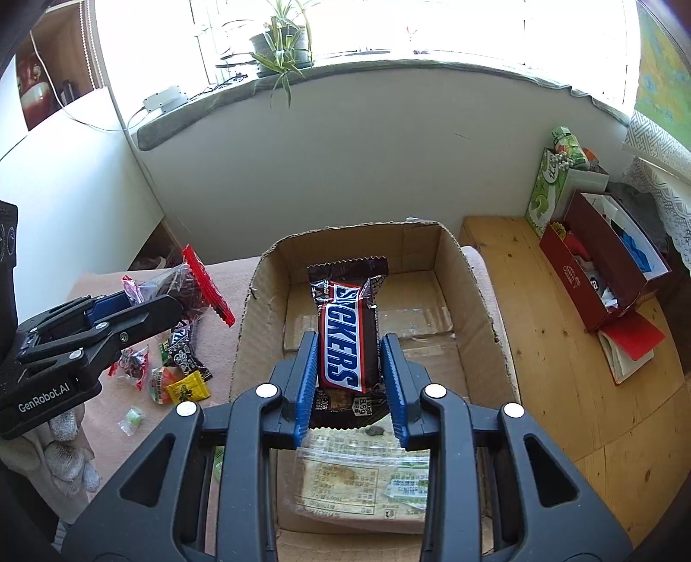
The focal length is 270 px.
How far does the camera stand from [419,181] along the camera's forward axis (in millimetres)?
645

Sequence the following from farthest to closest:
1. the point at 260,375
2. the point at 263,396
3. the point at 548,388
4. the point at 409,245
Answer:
1. the point at 548,388
2. the point at 409,245
3. the point at 260,375
4. the point at 263,396

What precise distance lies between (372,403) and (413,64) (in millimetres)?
606

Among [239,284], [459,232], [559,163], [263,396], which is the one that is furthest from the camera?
[459,232]

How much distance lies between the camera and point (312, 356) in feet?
0.332

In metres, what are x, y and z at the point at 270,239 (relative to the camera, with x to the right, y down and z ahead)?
(-0.240, -0.105, 0.807)

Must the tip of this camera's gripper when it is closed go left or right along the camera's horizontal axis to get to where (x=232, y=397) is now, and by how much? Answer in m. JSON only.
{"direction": "left", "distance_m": 0.075}

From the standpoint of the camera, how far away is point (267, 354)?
20.3 centimetres

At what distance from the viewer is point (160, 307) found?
0.116 metres

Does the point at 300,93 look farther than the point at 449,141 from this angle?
No

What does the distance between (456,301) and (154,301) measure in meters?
0.221

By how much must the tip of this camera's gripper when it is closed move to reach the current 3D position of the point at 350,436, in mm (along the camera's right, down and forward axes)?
(1, 66, 15)

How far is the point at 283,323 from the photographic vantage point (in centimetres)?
24.6

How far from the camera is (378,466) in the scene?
0.128 m

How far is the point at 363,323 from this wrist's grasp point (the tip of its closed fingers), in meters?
0.021

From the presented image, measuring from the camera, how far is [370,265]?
132 mm

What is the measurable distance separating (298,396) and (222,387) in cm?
18.7

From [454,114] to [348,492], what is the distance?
0.675m

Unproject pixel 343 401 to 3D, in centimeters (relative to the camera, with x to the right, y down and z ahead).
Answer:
(-0.2, 5.4, 10.3)

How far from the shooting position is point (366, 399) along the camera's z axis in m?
0.104

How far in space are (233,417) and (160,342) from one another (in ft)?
0.914

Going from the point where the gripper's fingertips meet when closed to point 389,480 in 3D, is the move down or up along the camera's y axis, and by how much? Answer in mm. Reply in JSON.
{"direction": "down", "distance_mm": 86}

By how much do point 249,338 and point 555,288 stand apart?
667 mm

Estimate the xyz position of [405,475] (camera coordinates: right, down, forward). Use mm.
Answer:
(35, 120, 122)

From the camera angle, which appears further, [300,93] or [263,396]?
[300,93]

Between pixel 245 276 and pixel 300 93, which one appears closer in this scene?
pixel 245 276

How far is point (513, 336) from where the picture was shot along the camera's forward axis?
0.459m
